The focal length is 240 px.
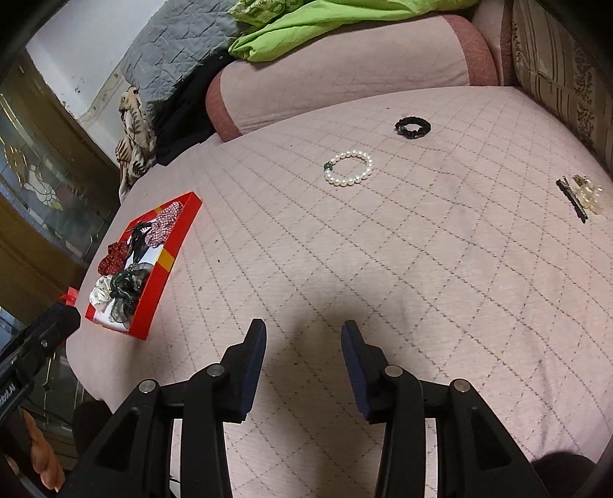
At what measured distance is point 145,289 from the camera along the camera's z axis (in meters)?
0.270

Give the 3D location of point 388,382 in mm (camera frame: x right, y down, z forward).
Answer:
(30, 41, 71)

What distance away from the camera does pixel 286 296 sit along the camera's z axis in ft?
0.714

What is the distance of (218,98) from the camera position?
50.1 cm

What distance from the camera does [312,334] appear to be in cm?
18.6

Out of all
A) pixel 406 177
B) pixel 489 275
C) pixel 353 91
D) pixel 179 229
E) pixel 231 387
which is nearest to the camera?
pixel 231 387

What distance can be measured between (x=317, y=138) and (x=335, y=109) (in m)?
0.129

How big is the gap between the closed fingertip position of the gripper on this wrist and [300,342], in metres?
0.062

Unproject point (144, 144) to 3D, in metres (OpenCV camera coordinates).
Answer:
(-0.622, -0.470, 0.681)

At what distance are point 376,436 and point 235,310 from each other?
175 millimetres

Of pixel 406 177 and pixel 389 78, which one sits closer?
pixel 406 177

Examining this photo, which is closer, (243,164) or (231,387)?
(231,387)

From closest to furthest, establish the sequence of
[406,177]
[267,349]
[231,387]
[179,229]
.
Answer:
[231,387] < [267,349] < [406,177] < [179,229]

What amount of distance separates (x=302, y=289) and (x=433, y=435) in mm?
165

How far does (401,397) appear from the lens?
0.205 feet

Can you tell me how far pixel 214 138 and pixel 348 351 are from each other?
752 mm

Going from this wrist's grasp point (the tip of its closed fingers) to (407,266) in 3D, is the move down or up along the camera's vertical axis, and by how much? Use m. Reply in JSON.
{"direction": "up", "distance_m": 0.035}

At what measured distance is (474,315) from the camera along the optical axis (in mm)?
137

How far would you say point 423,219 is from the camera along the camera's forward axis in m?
0.201

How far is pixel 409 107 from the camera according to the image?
1.044 ft

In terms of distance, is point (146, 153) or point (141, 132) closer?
point (141, 132)

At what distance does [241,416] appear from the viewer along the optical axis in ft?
0.213

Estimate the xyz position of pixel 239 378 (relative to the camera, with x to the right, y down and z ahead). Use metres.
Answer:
(-0.023, 0.041, 0.076)

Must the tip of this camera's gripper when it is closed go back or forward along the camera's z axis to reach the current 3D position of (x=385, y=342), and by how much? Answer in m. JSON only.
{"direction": "forward", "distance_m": 0.029}

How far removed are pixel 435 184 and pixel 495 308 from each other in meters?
0.146

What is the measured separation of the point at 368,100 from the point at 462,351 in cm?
48.3

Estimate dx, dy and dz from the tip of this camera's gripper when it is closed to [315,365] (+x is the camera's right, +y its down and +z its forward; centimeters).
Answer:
(0.8, 4.1, 4.0)
